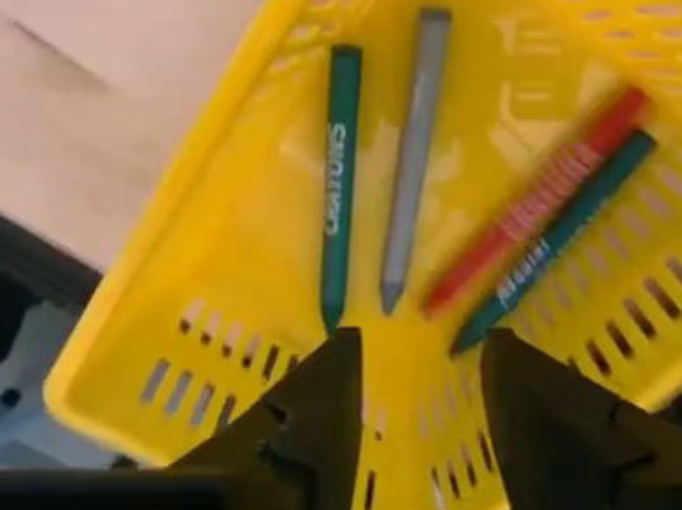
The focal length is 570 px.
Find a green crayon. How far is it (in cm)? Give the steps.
Position in the image: (598, 190)
Edges: (452, 355), (645, 136)
Size in the image = sqrt((645 - 452)^2 + (355 - 136)^2) = 292 px
Physical size: about 8.6 cm
Distance = focal length * physical size / size in the image = 570 * 8.6 / 292 = 16.8 cm
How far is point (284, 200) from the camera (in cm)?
16.5
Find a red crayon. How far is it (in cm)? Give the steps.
Position in the image: (575, 160)
Edges: (427, 315), (642, 91)
Size in the image = sqrt((642 - 427)^2 + (315 - 91)^2) = 310 px
Physical size: about 8.7 cm
Distance = focal length * physical size / size in the image = 570 * 8.7 / 310 = 16.0 cm
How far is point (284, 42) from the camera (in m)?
0.099
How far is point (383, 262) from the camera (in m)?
0.171
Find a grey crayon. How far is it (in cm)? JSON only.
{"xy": [435, 21], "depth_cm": 13.7}
